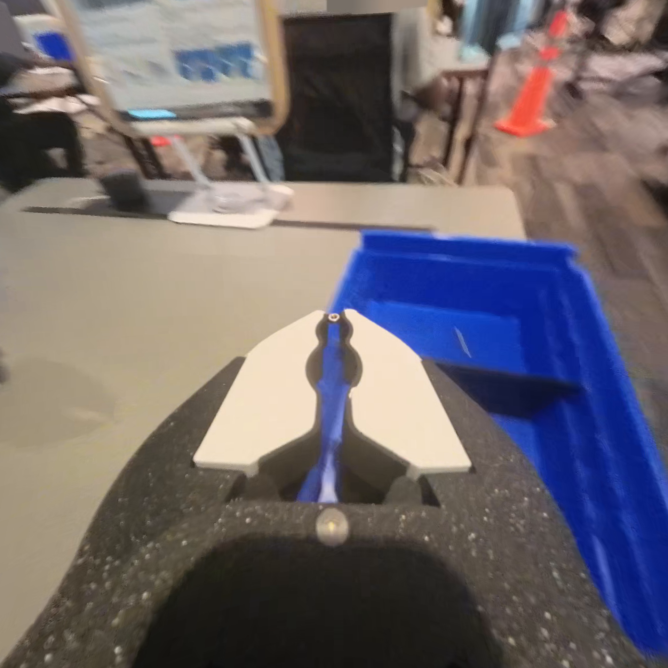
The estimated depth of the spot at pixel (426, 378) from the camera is 3.5 inches.
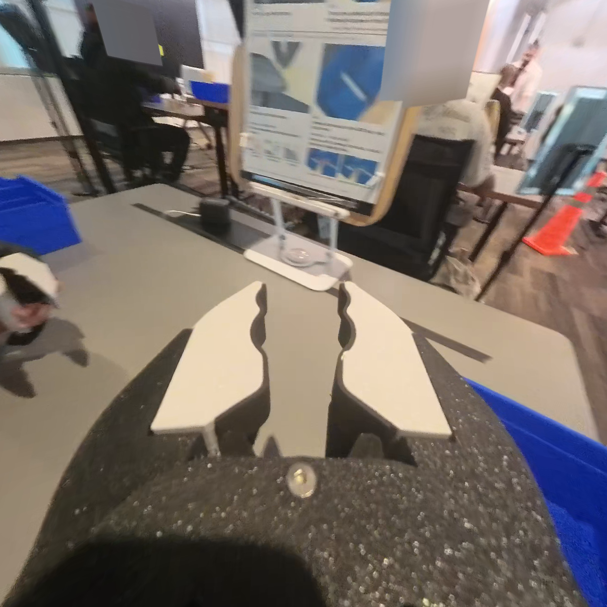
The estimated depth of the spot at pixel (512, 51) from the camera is 183.0 inches.
